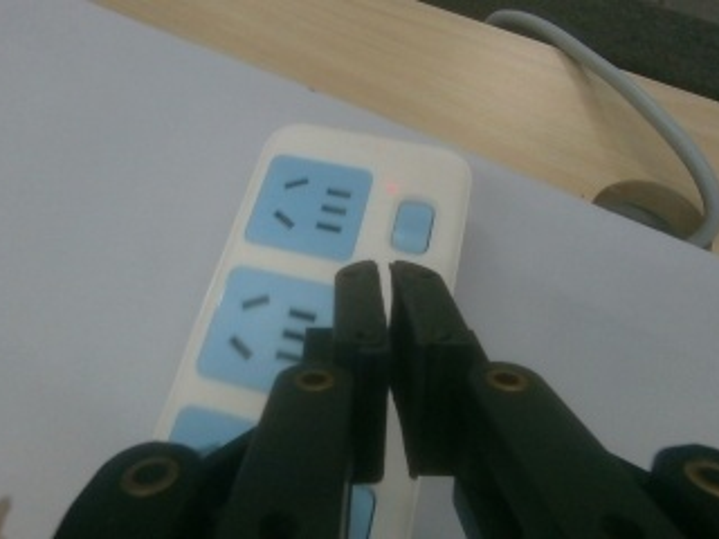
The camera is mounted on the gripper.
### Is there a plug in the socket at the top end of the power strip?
No, the socket at the top end is empty.

### How far off is pixel (419,272) from whoever took this picture? Round it. Say it as you would aloud.
ten centimetres

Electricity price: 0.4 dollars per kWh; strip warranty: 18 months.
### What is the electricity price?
The electricity price is 0.4 dollars per kWh.

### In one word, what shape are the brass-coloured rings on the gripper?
Round

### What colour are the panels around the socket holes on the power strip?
Light blue

